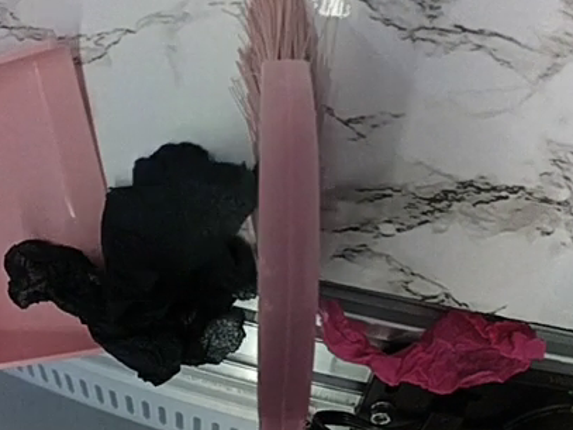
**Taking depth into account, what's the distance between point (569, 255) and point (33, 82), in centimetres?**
21.6 centimetres

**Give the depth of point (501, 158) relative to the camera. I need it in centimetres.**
15.4 centimetres

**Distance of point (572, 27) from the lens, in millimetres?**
128 millimetres

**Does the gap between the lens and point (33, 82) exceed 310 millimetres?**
No

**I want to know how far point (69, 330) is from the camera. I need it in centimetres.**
20.9 centimetres

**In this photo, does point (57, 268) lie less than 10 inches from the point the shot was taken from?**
Yes

